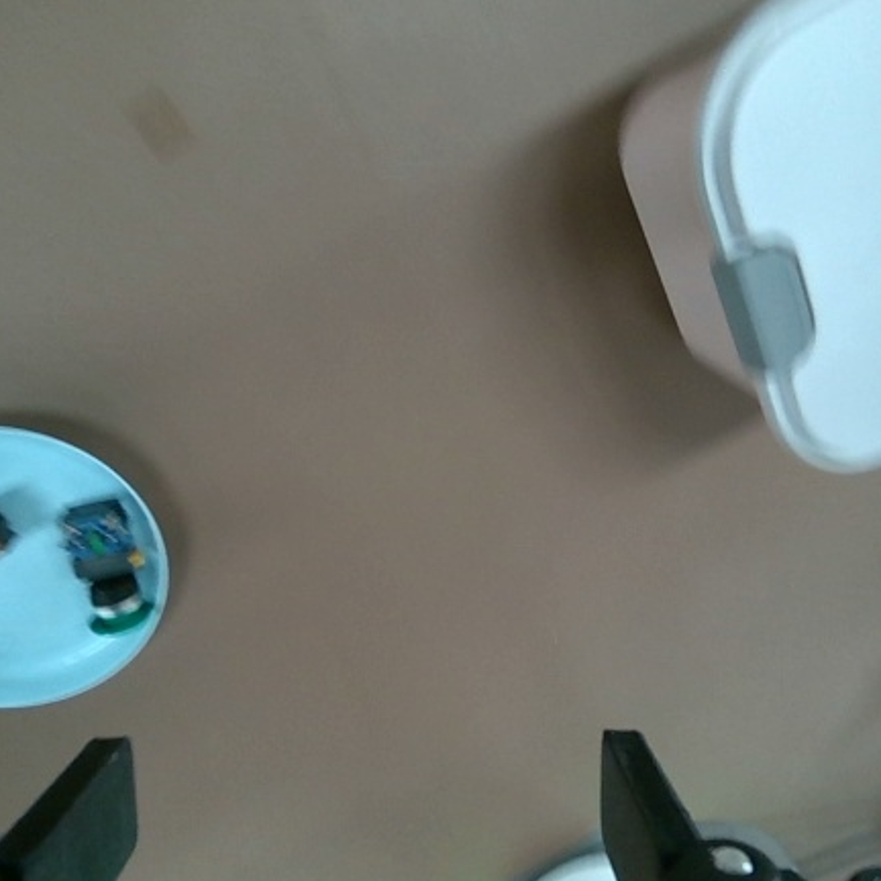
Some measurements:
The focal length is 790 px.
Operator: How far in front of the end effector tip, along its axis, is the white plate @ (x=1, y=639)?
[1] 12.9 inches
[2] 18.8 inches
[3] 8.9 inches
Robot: 1
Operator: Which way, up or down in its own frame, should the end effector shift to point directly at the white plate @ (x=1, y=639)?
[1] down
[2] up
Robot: 1
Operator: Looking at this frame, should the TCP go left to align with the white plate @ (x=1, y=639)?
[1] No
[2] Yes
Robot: 2
